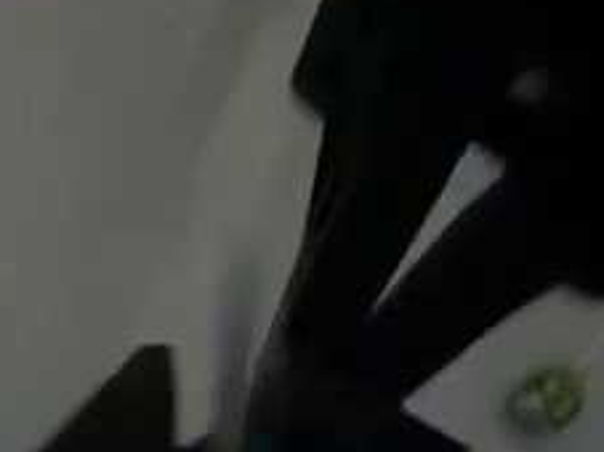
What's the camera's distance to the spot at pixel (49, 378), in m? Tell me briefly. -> Somewhere near 0.317 m.
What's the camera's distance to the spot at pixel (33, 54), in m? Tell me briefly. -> Somewhere near 0.402 m.
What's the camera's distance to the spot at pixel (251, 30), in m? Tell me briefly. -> Somewhere near 0.494 m.
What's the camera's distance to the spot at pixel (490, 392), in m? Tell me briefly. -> Somewhere near 0.431 m.
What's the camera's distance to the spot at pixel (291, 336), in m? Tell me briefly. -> Somewhere near 0.119 m.
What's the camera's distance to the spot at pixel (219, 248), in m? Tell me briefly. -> Somewhere near 0.396 m.
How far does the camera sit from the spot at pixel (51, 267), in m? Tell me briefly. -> The spot at pixel (51, 267) sits about 0.345 m away.
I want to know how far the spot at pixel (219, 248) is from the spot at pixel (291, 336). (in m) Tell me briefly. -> Roughly 0.279 m in a straight line.
